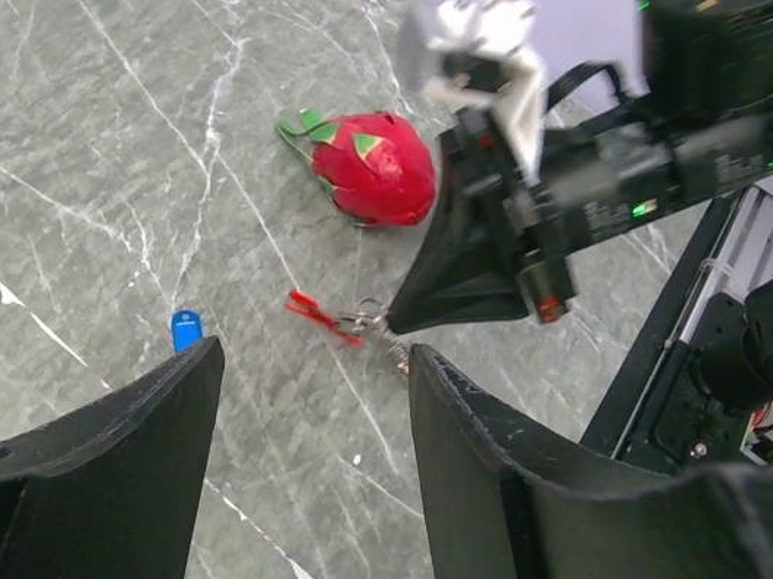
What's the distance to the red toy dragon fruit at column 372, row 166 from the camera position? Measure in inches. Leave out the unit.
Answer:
18.3
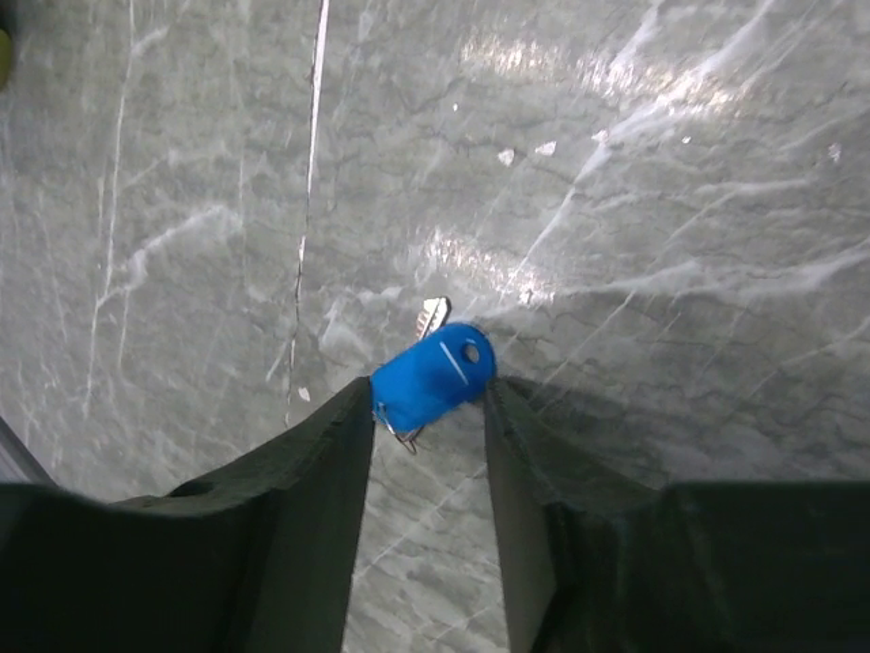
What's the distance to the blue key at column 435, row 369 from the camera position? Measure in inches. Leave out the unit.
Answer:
6.0
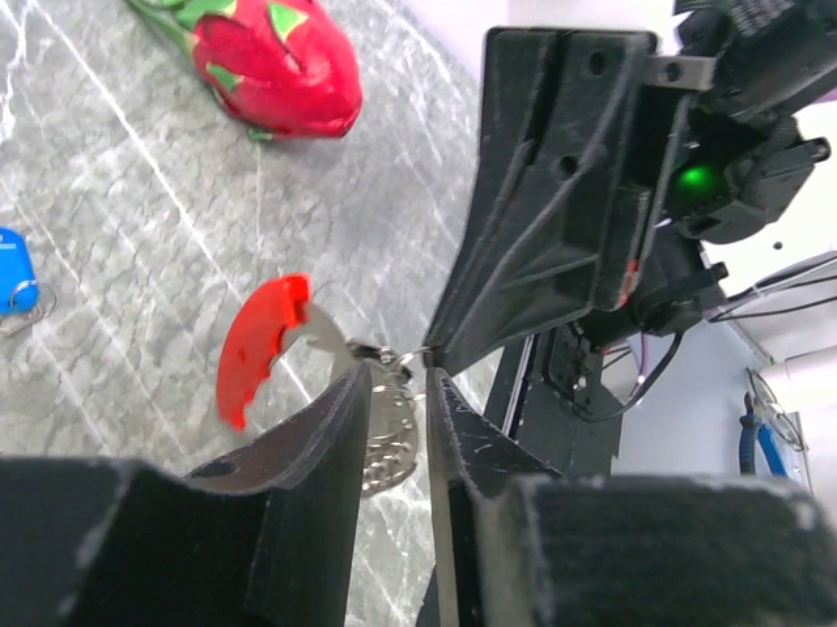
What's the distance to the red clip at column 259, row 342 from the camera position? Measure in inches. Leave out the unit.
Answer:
8.7
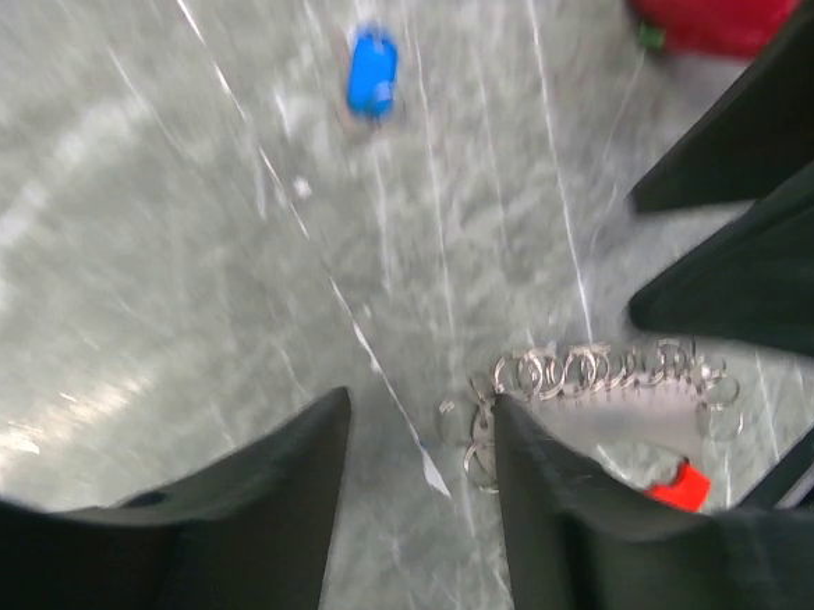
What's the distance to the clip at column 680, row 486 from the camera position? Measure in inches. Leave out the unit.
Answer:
11.6
